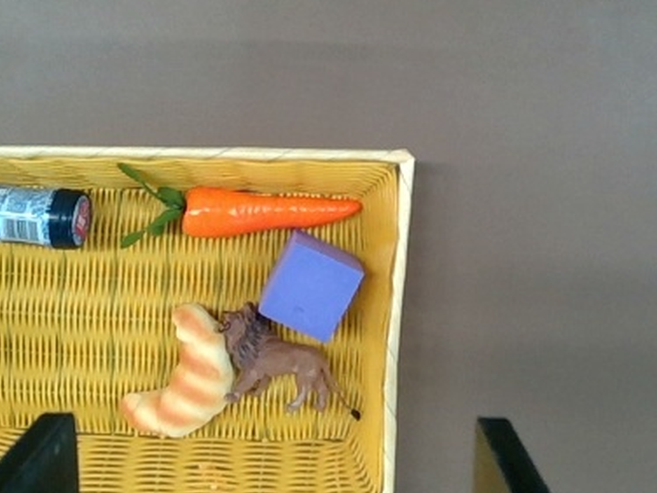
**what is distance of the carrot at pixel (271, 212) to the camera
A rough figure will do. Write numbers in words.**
Fifty-four centimetres.

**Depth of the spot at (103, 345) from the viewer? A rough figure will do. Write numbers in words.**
Fifty-nine centimetres.

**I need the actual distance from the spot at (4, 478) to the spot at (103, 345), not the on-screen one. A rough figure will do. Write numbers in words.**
Forty-nine centimetres.

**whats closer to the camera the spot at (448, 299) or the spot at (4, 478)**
The spot at (4, 478).

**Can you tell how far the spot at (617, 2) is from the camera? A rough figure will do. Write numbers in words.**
Fifty-four centimetres.

